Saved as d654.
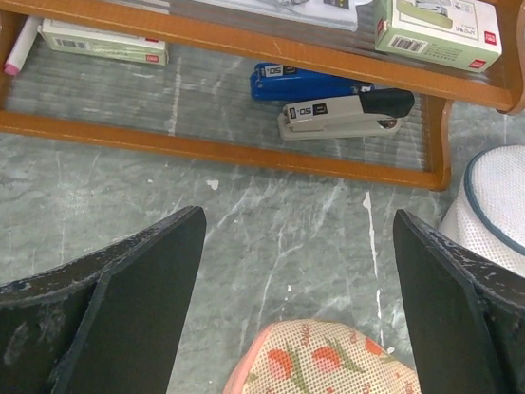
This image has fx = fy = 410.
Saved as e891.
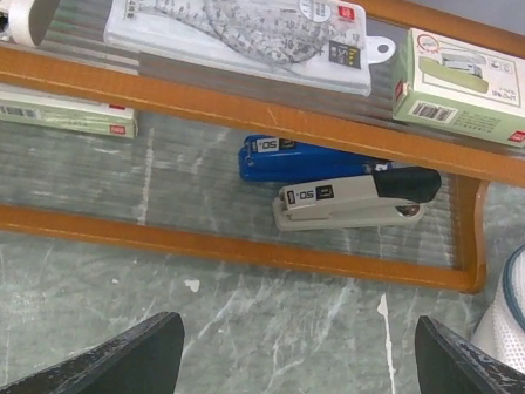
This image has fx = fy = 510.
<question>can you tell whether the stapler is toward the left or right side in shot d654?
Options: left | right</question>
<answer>right</answer>
